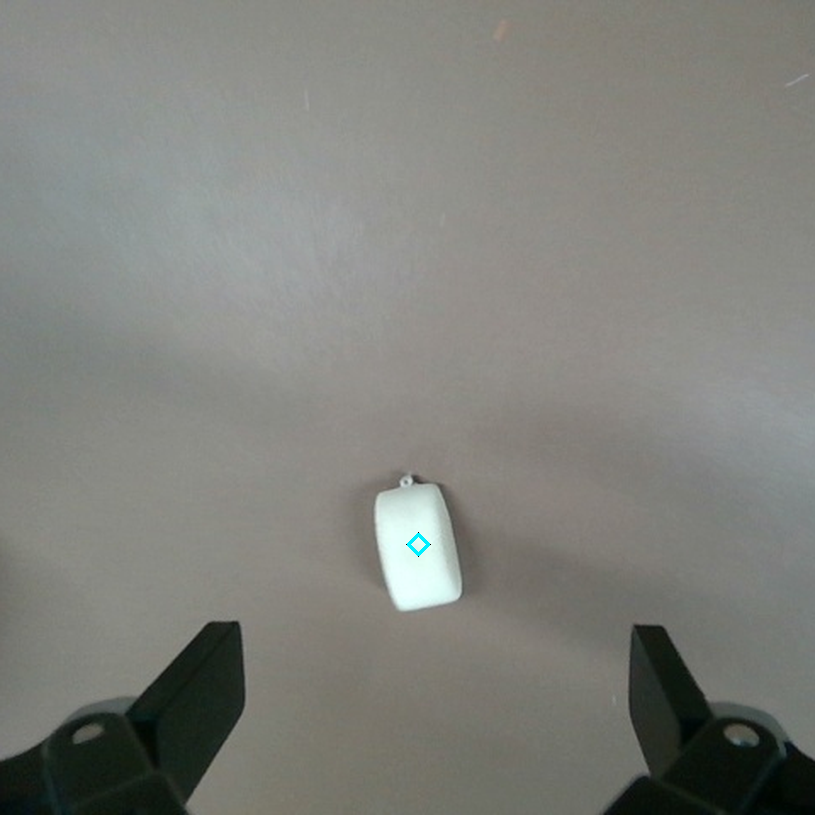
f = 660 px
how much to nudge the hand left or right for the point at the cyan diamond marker 2.0 cm to the left
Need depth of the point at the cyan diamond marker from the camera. 33.5 cm
